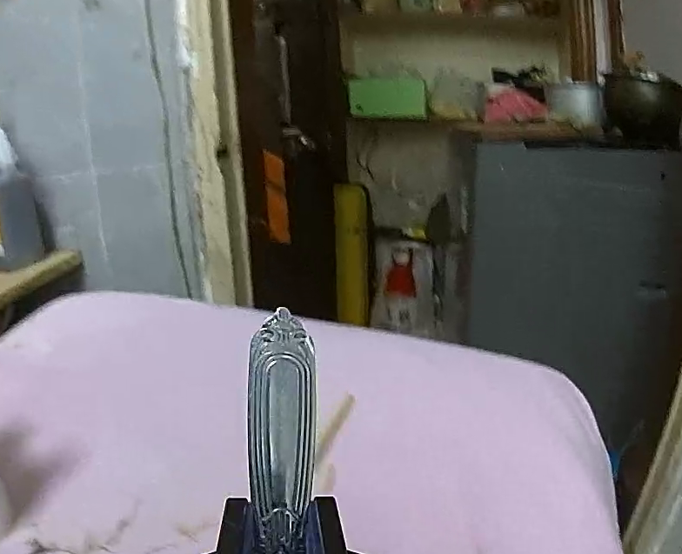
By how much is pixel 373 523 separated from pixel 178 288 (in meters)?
0.591

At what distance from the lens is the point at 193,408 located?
321 mm

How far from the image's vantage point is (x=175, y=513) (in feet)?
0.764

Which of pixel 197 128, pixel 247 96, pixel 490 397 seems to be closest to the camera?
pixel 490 397

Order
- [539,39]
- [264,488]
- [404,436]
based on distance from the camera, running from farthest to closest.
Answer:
[539,39]
[404,436]
[264,488]

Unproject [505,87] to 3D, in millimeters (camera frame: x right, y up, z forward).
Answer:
(546, 635, 1630)

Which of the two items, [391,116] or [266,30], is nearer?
[266,30]

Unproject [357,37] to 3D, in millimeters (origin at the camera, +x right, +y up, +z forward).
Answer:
(81, 891, 1847)

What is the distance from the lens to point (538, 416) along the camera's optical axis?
0.316 m

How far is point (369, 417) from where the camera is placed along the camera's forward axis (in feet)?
1.035

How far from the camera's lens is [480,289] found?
103.3cm

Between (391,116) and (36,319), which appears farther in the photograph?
(391,116)

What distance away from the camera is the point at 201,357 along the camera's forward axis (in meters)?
0.384

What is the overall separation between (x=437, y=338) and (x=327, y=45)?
0.949 meters

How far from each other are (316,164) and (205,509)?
1.281 m

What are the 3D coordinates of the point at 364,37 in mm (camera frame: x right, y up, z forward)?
(106, 890, 1845)

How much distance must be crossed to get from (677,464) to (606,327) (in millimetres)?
381

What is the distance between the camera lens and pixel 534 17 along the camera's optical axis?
5.396 ft

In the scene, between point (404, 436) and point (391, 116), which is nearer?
point (404, 436)

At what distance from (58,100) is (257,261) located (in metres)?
0.399

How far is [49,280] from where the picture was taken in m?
0.693

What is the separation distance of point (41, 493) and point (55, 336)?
204 millimetres

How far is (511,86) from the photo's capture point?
162.4 cm
